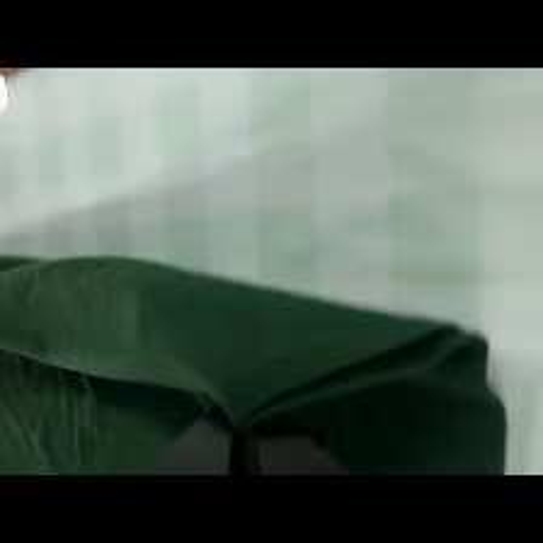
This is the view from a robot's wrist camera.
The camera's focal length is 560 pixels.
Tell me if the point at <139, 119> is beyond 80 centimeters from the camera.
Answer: no
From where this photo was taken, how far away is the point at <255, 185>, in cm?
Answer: It's about 29 centimeters away.
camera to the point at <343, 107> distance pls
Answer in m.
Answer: It's about 0.25 meters away.
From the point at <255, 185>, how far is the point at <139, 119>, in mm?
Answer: It comes to 106 millimeters.
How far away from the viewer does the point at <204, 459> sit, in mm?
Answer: Depth: 138 millimeters.
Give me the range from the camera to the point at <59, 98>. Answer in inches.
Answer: About 16 inches.
